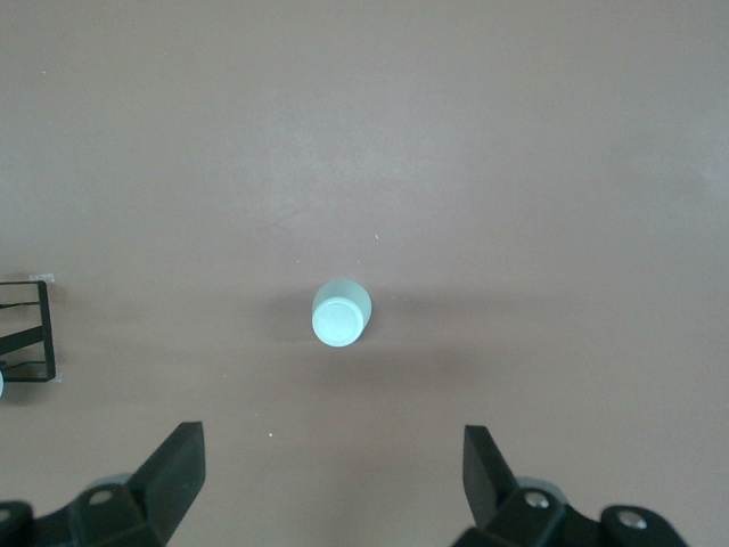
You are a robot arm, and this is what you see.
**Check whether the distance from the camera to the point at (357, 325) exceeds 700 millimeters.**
No

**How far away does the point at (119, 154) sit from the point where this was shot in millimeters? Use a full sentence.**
From the lens, the point at (119, 154) is about 544 millimeters away.

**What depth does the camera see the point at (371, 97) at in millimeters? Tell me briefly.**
The point at (371, 97) sits 535 millimeters from the camera.

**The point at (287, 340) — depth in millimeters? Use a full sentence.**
From the lens, the point at (287, 340) is about 573 millimeters away.

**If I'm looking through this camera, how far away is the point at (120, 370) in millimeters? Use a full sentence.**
The distance between the camera and the point at (120, 370) comes out to 578 millimeters.

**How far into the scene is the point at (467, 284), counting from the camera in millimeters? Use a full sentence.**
The point at (467, 284) appears at a camera distance of 564 millimeters.

